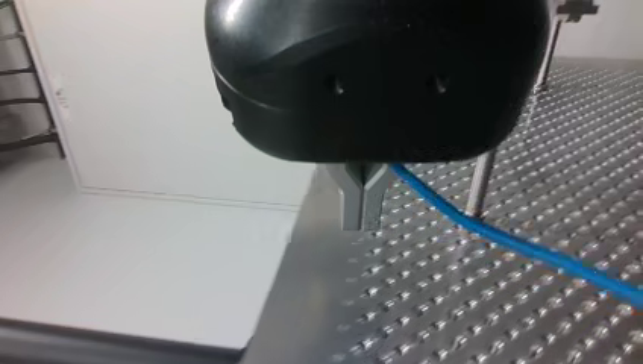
(1) From this vantage point, how far off is the point at x=278, y=288? Use mm. Number only.
Solution: 287
(2) From this vantage point, how far off is the upright post at x=479, y=182? Use mm. Number only.
Solution: 330
(3) From this vantage point, how far off is the point at x=346, y=281? Use mm. Number only.
Solution: 293
(4) From this vantage point, how far off is the point at x=590, y=191? Use mm. Number only.
Solution: 387
(5) From this vantage point, how far off is the point at x=194, y=173? Use mm. Number only.
Solution: 1515
(6) From this vantage point, how far off is the point at x=200, y=228? Use mm. Number only.
Solution: 1467
